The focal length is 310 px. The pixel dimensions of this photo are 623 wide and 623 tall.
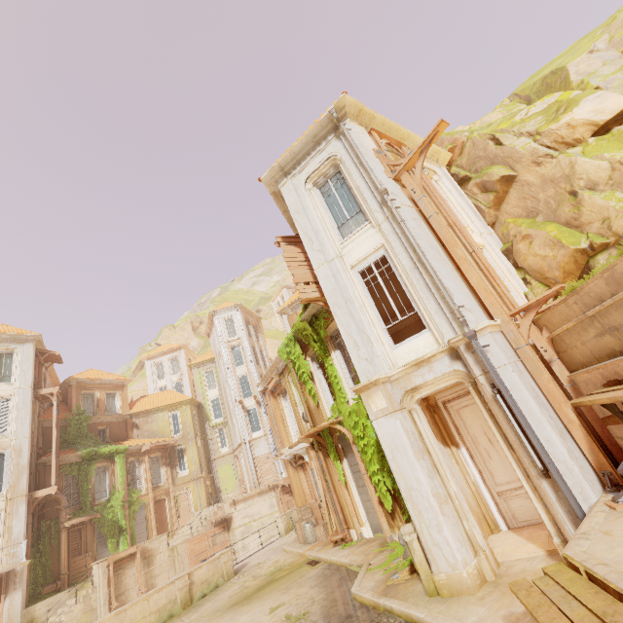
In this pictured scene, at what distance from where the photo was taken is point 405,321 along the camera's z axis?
639 inches

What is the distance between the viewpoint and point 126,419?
33.4 metres

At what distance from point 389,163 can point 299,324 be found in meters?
7.63

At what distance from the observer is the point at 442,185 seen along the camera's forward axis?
12.8m

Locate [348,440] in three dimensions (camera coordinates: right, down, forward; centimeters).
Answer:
(149, 527, 1272)

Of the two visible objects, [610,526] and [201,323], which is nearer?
[610,526]

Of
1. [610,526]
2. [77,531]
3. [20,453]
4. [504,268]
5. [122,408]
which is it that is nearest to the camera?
[610,526]

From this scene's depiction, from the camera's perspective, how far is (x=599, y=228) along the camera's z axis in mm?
8289

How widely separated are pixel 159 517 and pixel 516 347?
1389 inches

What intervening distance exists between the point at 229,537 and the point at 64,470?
1486cm

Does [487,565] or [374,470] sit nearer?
[487,565]

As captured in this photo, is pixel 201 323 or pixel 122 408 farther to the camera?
pixel 201 323

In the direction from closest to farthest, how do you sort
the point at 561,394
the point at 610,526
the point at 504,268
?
1. the point at 610,526
2. the point at 561,394
3. the point at 504,268

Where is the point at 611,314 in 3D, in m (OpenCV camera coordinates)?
(6.02, 0.07, 6.24)

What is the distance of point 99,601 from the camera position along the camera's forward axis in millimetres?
19438

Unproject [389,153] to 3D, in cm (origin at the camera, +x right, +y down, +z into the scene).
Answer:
(257, -519, 1023)

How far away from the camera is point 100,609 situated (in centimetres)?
1928

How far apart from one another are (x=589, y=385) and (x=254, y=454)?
30598 mm

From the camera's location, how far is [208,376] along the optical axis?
41.5 m

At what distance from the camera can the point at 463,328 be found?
6723mm

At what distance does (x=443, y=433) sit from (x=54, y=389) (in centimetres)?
2974

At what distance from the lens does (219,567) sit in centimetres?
1480

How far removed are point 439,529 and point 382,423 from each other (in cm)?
234
